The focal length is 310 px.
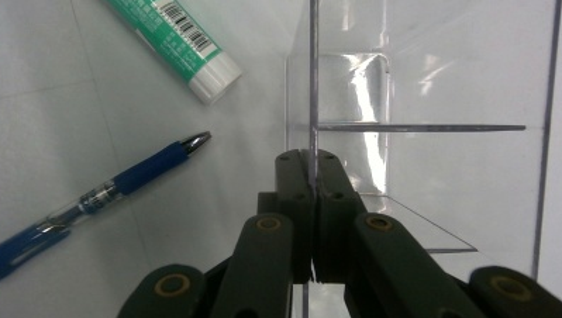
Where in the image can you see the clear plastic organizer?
[430,94]

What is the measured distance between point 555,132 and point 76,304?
0.322 metres

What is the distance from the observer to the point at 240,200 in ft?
0.585

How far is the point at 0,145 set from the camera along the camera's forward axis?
15.3 cm

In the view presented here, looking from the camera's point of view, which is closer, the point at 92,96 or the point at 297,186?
the point at 297,186

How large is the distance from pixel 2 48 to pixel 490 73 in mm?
277

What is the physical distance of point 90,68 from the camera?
0.156m

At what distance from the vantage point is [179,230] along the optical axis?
0.174 meters

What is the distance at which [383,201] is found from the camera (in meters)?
0.198

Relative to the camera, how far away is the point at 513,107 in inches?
7.99

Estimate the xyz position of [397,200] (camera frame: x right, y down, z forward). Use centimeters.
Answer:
(7.6, 2.7, 19.9)

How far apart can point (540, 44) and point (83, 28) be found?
10.80 inches

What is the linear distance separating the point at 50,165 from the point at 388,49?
20.0 centimetres

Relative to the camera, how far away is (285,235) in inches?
2.66

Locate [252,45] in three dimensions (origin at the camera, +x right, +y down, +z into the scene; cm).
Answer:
(-1.6, -6.3, 17.0)

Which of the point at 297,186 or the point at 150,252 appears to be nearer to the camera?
the point at 297,186

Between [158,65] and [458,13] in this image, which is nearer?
[158,65]

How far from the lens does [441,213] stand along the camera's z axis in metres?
0.205
